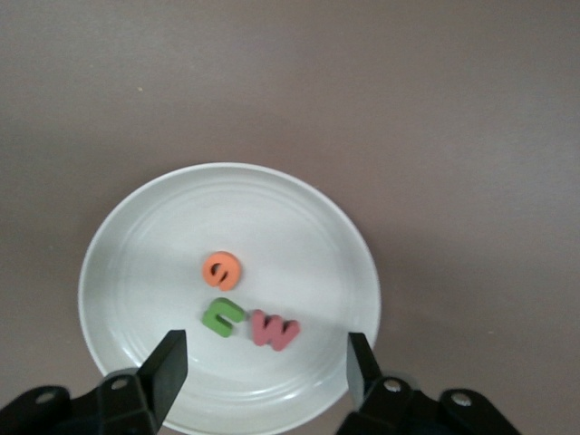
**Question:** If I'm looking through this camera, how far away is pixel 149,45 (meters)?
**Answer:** About 0.224 meters

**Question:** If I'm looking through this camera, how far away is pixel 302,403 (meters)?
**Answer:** About 0.258 meters

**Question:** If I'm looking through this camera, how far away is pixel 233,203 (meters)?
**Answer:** About 0.237 meters

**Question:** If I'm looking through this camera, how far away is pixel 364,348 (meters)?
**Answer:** About 0.136 meters

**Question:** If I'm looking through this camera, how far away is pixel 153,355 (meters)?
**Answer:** About 0.131 meters

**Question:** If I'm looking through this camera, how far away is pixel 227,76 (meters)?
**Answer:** About 0.229 meters

